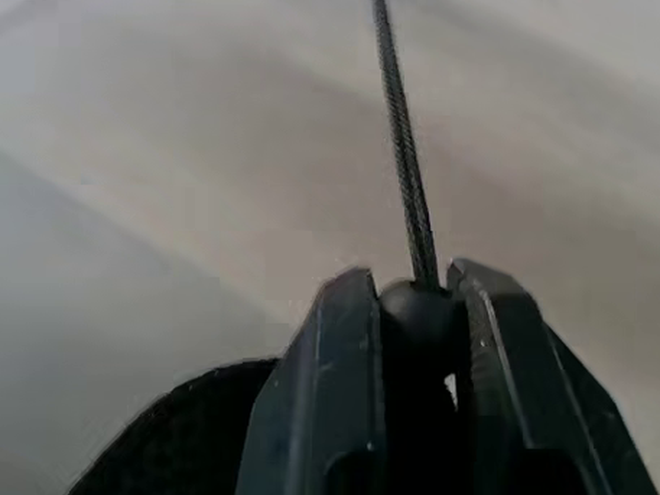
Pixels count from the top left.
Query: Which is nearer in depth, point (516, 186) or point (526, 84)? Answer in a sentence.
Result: That's point (516, 186).
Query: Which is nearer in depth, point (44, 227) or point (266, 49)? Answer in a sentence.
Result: That's point (44, 227).
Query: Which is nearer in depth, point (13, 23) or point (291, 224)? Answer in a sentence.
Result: That's point (291, 224).
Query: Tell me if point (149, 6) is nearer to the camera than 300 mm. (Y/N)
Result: Y
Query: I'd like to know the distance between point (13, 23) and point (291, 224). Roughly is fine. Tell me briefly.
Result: Roughly 125 mm in a straight line.
